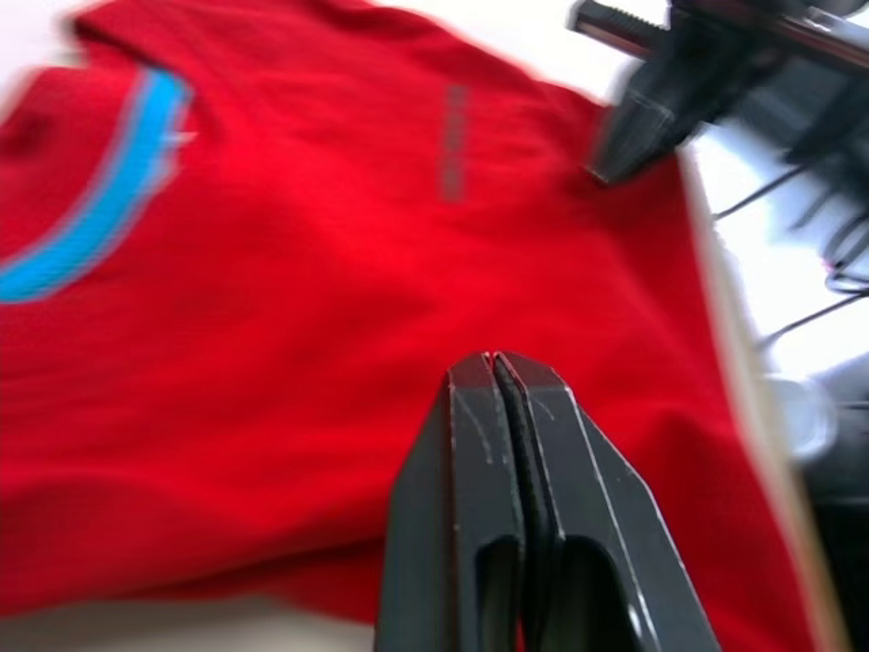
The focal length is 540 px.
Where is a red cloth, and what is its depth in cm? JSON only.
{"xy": [342, 107], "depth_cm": 19.8}
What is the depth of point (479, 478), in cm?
6.1
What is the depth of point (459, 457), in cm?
6.3
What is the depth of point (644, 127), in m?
0.201
